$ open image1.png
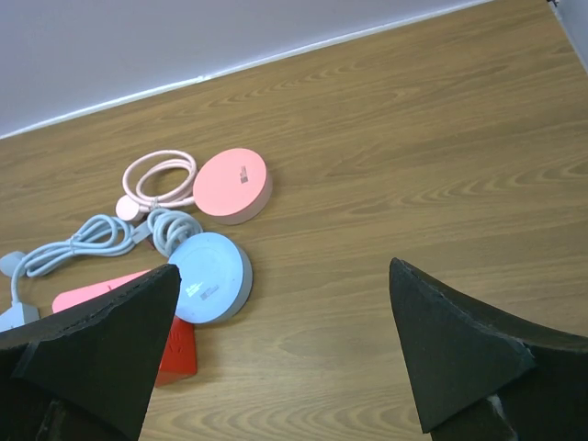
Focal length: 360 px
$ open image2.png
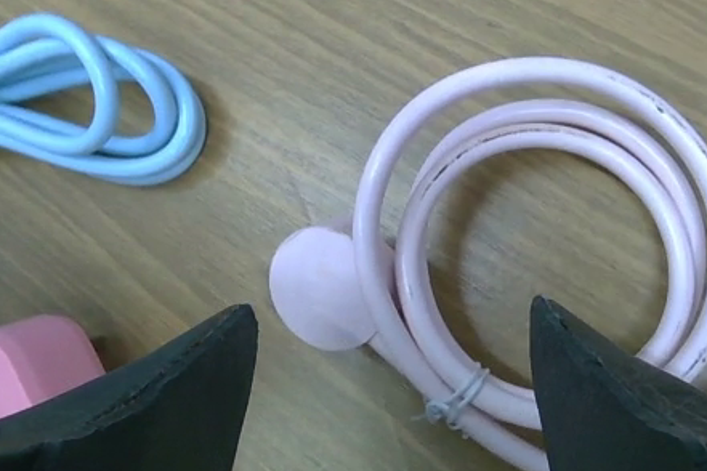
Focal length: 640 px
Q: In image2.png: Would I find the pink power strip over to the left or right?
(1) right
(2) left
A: (2)
